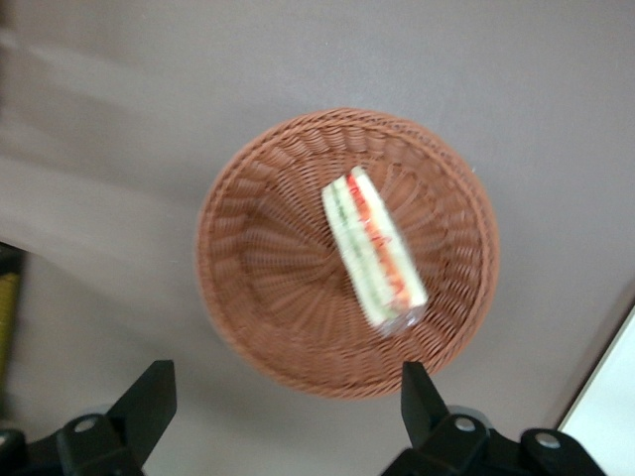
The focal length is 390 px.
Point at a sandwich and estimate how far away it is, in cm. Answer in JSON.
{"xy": [371, 248], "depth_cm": 32.5}
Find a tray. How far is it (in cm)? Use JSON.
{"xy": [615, 416], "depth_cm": 45.2}
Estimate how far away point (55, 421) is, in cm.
51.0
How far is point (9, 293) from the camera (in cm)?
44.6
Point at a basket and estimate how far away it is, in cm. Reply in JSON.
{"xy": [259, 288], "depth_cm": 42.9}
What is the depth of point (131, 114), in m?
0.41
